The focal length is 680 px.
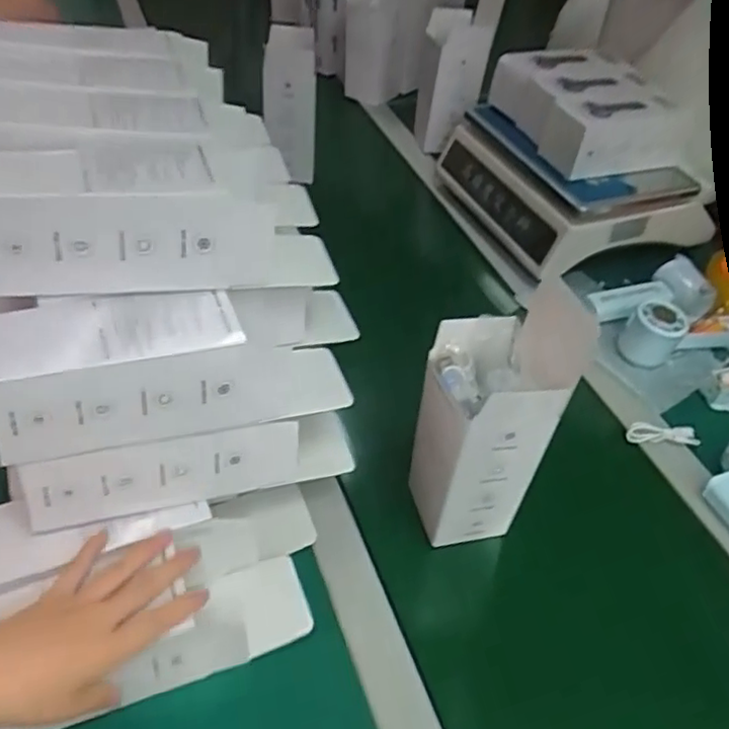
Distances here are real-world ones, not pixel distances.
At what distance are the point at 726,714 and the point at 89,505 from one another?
601mm

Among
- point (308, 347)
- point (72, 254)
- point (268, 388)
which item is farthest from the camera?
point (308, 347)

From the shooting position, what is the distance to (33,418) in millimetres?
421

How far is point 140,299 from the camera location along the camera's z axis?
478mm

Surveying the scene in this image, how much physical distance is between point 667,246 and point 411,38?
0.691m

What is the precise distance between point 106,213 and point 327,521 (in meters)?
0.331

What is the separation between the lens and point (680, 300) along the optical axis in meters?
0.821

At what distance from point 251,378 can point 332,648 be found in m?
0.209

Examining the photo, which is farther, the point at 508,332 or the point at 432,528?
the point at 432,528

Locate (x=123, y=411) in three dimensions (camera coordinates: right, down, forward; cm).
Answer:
(-16.0, 3.1, 44.9)

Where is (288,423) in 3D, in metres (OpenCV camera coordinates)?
(-0.058, 0.045, 0.515)

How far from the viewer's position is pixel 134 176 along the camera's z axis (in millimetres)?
482

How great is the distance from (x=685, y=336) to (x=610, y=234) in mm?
166

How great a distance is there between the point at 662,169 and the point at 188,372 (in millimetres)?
703

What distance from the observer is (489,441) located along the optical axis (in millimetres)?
505

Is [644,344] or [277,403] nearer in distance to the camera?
[277,403]

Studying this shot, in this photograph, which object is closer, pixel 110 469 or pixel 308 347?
pixel 110 469

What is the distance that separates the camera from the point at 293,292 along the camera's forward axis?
1.703ft

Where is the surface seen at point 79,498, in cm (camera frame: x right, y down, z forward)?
(-20.1, 9.5, 47.6)

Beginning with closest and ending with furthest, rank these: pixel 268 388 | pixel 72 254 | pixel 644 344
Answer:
pixel 72 254 < pixel 268 388 < pixel 644 344

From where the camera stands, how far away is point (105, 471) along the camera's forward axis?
0.473m

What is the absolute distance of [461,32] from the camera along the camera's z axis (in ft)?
3.281

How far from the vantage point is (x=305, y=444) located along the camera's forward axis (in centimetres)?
53.3
